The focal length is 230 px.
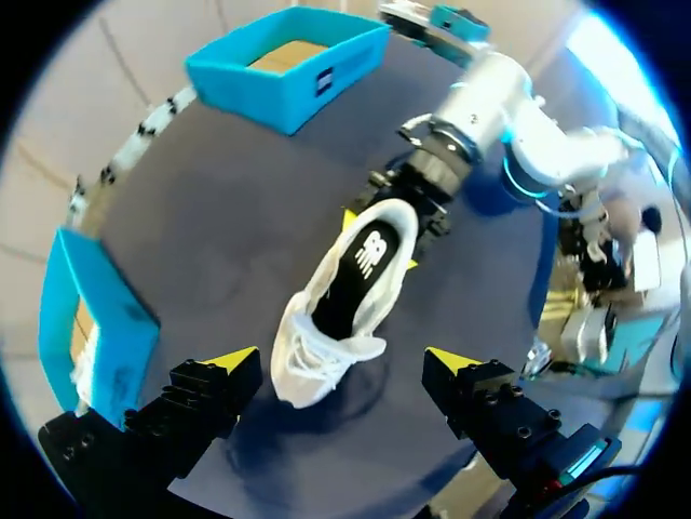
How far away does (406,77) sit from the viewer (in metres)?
0.437

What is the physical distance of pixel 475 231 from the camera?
1.217ft

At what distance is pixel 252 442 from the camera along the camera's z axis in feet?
0.890

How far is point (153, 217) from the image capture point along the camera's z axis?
0.317m

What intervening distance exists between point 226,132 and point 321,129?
0.195m

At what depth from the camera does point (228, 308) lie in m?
0.309

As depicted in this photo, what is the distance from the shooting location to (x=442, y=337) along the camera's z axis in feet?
1.089

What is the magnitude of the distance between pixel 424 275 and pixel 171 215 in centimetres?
45.5

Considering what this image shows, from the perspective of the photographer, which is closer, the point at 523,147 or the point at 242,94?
the point at 523,147

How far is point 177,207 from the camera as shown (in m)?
0.325

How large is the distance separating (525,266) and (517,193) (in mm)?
178

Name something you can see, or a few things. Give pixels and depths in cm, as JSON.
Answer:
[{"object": "black insole", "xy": [362, 271], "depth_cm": 30.1}]

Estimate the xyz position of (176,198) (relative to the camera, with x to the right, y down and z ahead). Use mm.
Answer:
(-309, -123, 327)

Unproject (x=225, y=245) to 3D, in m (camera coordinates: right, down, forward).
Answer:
(-0.186, -0.029, 0.324)

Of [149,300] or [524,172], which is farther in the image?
[149,300]

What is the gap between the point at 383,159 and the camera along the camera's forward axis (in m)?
0.376

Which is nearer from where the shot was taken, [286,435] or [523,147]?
[523,147]

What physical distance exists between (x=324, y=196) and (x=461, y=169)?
211 mm
